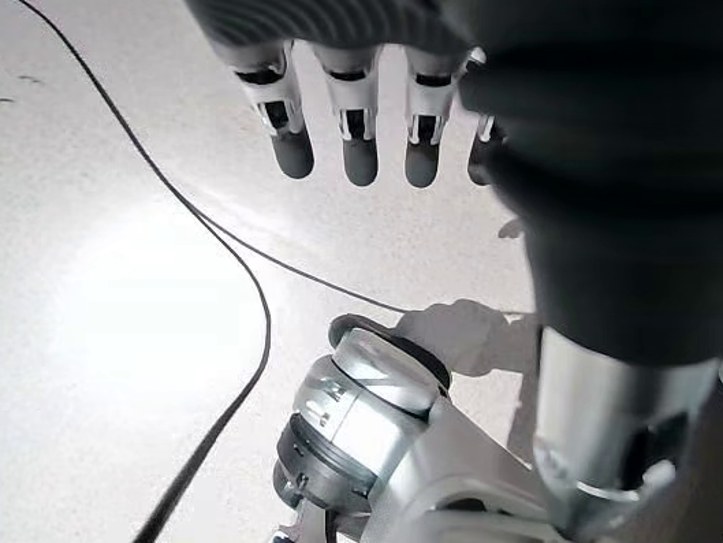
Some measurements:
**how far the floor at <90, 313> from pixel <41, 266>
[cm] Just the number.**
10.5

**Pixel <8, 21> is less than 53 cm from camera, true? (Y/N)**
N

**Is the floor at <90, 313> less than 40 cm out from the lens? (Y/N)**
N

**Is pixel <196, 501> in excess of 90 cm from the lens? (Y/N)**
N

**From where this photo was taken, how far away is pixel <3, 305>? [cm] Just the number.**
66.5

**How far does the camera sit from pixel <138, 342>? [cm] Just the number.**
64.8

